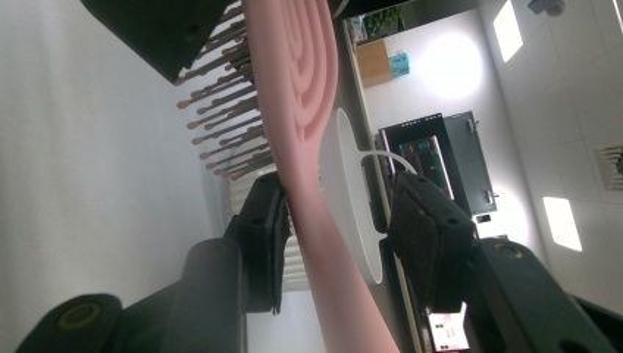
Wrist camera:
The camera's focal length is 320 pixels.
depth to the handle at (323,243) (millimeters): 96
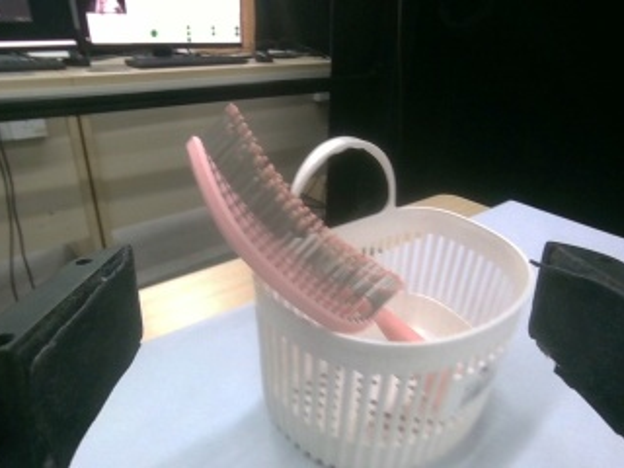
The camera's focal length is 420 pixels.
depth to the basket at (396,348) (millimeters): 176
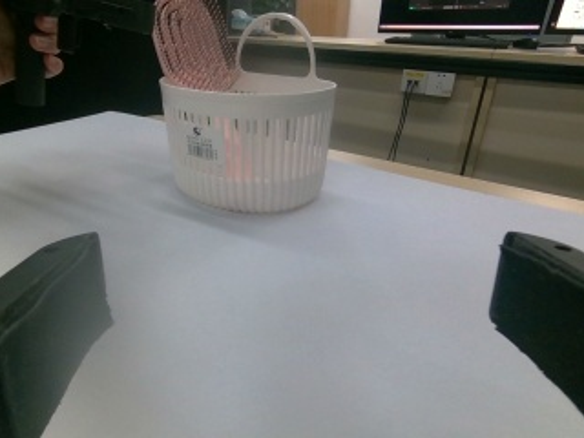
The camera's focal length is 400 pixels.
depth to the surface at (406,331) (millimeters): 222
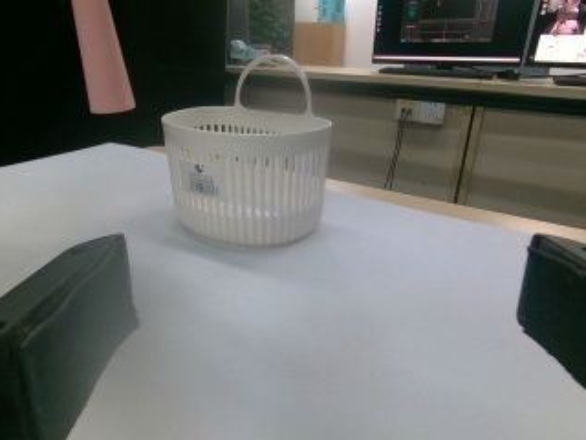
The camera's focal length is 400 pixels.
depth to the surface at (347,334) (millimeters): 249
